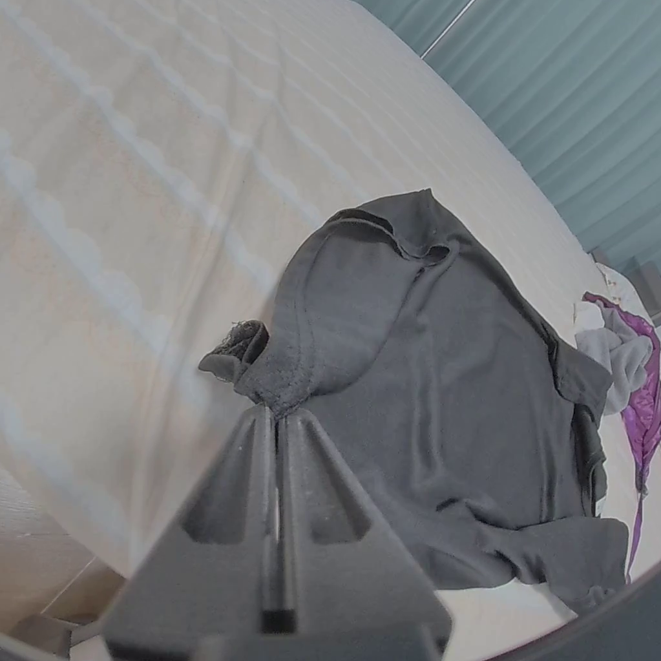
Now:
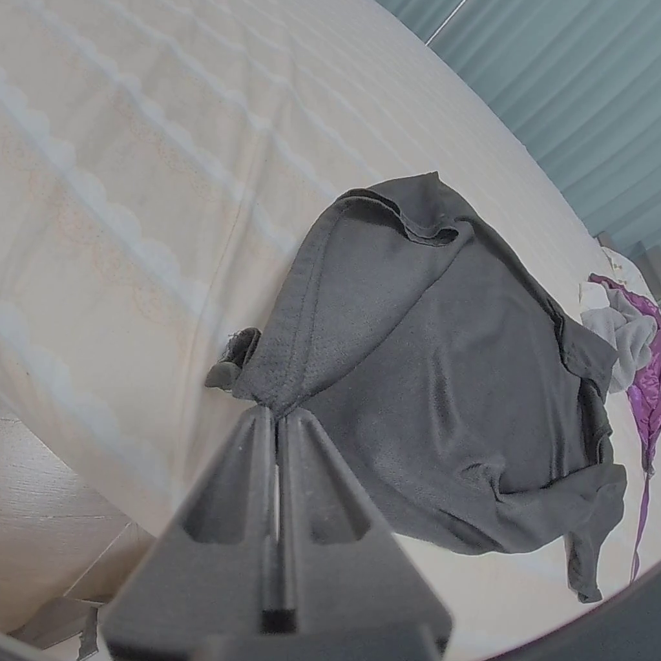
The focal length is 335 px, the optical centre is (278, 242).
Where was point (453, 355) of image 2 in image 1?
[439, 390]
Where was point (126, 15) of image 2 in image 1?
[106, 25]
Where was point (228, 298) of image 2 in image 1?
[192, 336]
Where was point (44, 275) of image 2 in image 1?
out of view
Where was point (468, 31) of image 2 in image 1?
[464, 45]
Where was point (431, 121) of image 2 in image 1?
[424, 136]
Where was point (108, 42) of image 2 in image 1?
[84, 54]
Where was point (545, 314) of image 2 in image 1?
[538, 338]
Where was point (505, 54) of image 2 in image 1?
[501, 69]
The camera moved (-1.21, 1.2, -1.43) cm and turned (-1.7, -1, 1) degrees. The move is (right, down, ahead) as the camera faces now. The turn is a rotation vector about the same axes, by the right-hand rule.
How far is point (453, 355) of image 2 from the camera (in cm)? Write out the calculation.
Same point in image 1: (439, 390)
Lens distortion: too large to triangulate
Estimated depth ≈ 22.7 cm
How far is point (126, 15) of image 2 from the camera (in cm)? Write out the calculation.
Same point in image 1: (106, 25)
Lens distortion: too large to triangulate
Estimated depth ≈ 26.4 cm
